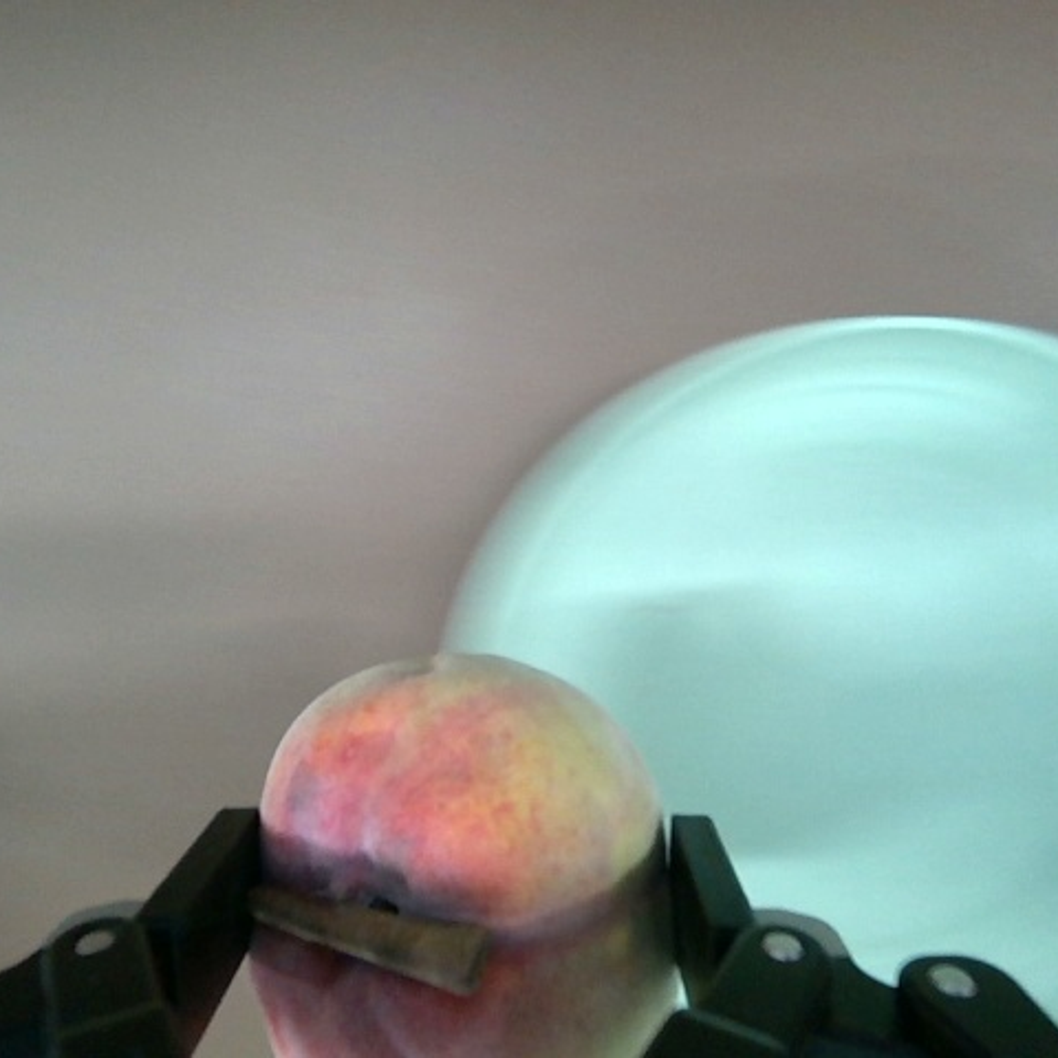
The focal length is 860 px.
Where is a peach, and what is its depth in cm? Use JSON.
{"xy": [457, 787], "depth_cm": 12.4}
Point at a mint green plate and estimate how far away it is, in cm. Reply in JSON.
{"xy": [887, 574], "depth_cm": 24.9}
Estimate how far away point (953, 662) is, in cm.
25.0
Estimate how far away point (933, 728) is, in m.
0.25
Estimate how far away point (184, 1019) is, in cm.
11.8
